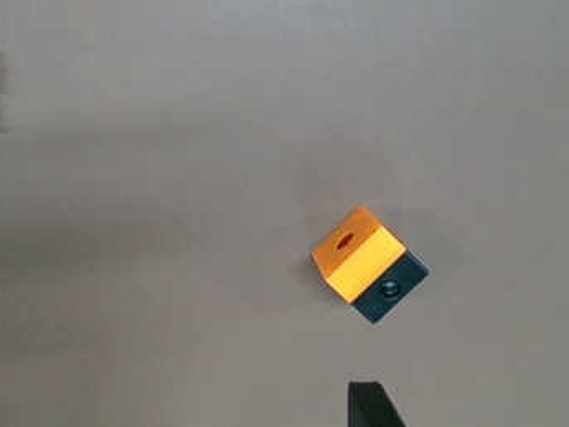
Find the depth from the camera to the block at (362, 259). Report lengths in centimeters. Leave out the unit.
57.7
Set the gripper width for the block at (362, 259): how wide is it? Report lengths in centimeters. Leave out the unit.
9.1
